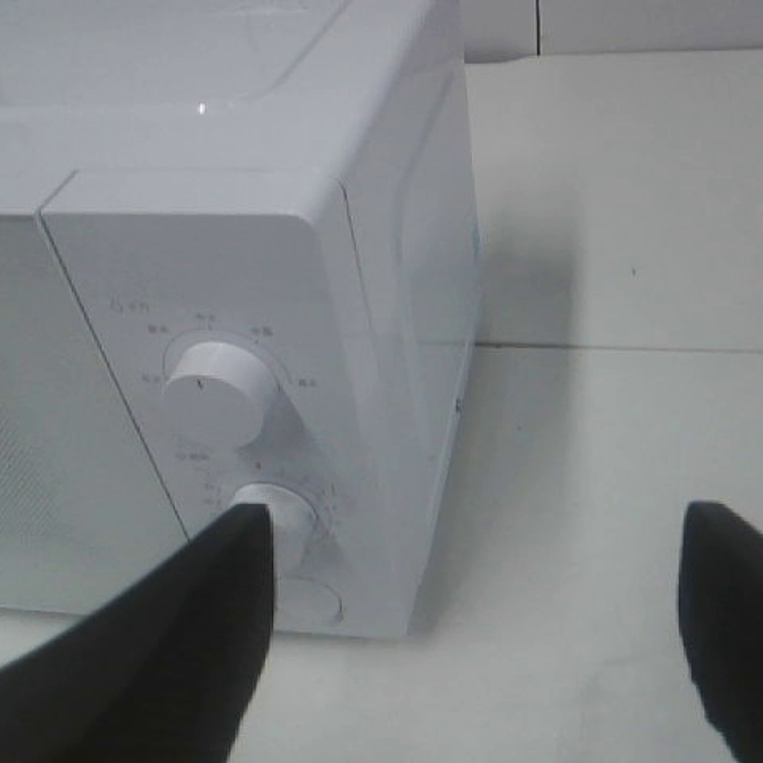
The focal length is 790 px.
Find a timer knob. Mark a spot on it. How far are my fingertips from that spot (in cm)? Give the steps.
Where the fingertips would meet: at (478, 556), depth ≈ 12.0 cm
Timer knob: at (220, 390), depth ≈ 28.0 cm
Ahead = object depth - fingertip depth = 28.0 - 12.0 = 16.0 cm
Right of the fingertips ≈ -9.0 cm
Down from the fingertips ≈ -1.7 cm
Total distance = √(ahead² + right² + down²) = √(16.0² + (-9.0)² + (-1.7)²) = 18.4 cm
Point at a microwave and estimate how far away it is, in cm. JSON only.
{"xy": [224, 242], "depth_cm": 26.2}
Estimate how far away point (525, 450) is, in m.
0.511
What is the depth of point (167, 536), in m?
0.365
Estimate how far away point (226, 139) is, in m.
0.304
